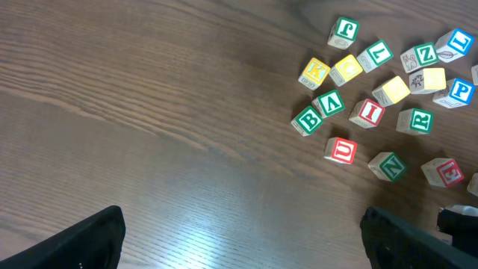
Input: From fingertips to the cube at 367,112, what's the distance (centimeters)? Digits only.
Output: 30.5
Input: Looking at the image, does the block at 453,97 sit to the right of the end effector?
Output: Yes.
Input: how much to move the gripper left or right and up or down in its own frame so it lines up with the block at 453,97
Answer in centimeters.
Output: right 29.8 and down 2.9
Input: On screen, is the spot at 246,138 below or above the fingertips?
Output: Above.
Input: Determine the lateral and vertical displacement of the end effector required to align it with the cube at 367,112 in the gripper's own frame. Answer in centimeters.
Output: right 17.6 and down 4.7
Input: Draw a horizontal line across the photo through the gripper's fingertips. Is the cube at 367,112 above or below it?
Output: Above.
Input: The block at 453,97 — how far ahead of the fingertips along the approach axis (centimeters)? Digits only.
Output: 25.5
